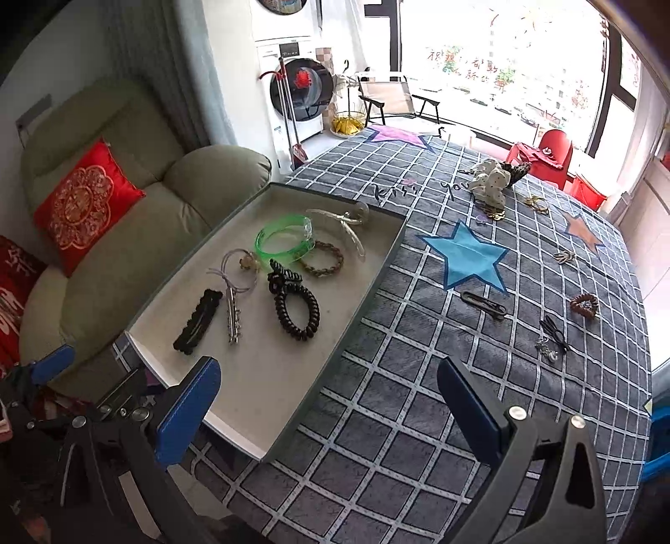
### If you measured straight from pixel (409, 483) to pixel (359, 324) with a ruler, what would you get?
15.8 centimetres

### For this image, determine the depth of pixel (341, 495).
15.5 centimetres

### closest to cam between pixel (359, 324) and pixel (409, 483)?
Pixel (409, 483)

### Need the closer of pixel (130, 277) and pixel (496, 377) to the camera.
Pixel (496, 377)

